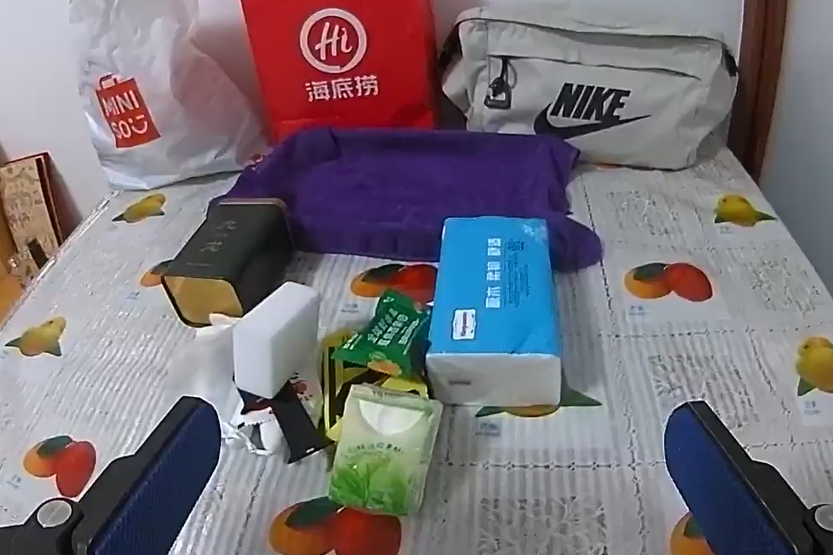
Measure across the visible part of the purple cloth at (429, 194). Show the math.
Physical span ≈ 36.2 cm
Edge pixels: (235, 182), (568, 204)
Span in pixels = √((568 − 235)² + (204 − 182)²) = 334 px
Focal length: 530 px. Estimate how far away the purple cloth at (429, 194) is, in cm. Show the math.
Distance from the camera = focal length × physical span / span in pixels = 530 × 36.2 / 334 = 57.4 cm
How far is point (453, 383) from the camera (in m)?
0.347
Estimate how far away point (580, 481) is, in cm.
30.4
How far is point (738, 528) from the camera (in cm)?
7.1
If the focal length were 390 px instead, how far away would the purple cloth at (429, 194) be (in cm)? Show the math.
Distance from the camera = focal length × physical span / span in pixels = 390 × 36.2 / 334 = 42.3 cm
